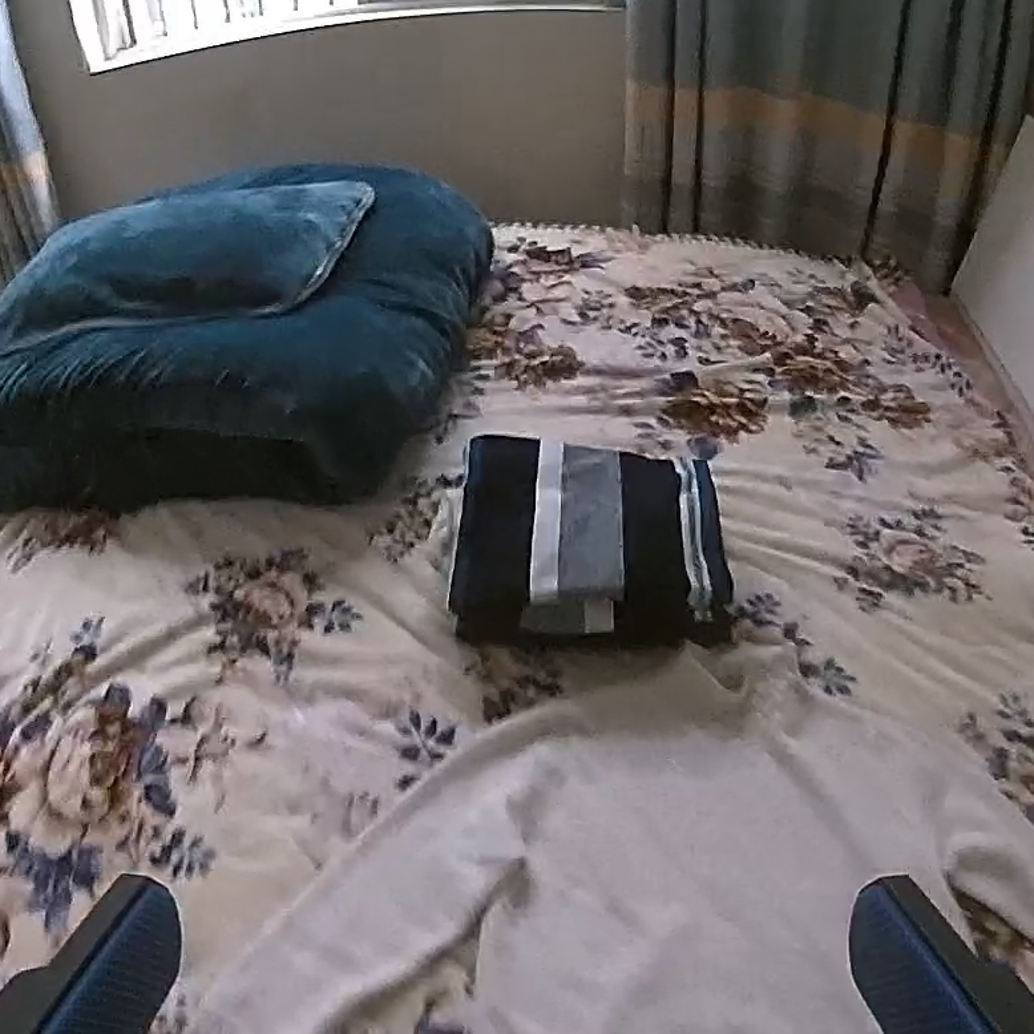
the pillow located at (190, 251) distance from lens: 107 cm
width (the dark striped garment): 29 cm
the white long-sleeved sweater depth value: 74 cm
